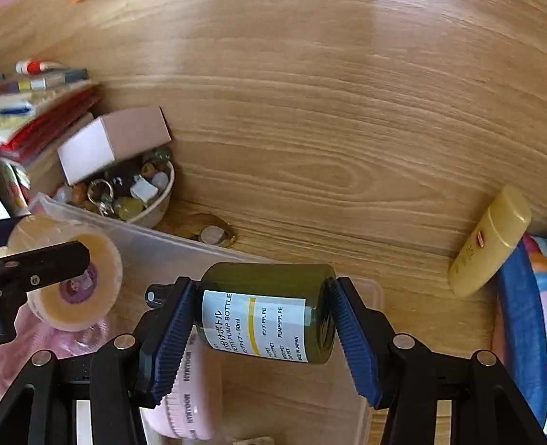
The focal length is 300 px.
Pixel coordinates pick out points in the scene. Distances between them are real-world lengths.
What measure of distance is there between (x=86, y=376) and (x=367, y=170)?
220mm

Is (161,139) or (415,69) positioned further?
(161,139)

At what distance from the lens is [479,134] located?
0.172 metres

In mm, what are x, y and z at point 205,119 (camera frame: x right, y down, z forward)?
(-55, -84, 227)

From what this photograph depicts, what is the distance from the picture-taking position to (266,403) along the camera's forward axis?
6.52 inches

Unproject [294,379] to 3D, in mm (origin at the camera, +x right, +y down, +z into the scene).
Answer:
(15, 105, 178)

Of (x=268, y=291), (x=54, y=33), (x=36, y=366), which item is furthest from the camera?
(x=54, y=33)

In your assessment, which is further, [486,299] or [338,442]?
[486,299]

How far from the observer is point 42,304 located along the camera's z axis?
0.119 metres

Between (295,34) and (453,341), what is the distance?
0.840ft

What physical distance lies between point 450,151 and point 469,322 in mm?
143

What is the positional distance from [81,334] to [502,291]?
0.312 m

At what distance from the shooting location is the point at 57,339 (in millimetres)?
153

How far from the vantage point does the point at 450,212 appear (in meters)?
0.224

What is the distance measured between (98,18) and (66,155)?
0.403 ft

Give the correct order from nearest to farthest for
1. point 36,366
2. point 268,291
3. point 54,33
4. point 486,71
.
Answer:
1. point 36,366
2. point 268,291
3. point 486,71
4. point 54,33

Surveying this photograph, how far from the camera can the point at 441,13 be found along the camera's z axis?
0.414 feet

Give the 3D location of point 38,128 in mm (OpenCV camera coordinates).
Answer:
(-181, -71, 167)

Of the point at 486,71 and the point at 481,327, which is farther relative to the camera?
the point at 481,327

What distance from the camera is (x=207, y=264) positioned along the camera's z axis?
16.9 centimetres

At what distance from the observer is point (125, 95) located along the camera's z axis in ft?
0.740

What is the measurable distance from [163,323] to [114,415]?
0.123 feet

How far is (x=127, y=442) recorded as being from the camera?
41 mm
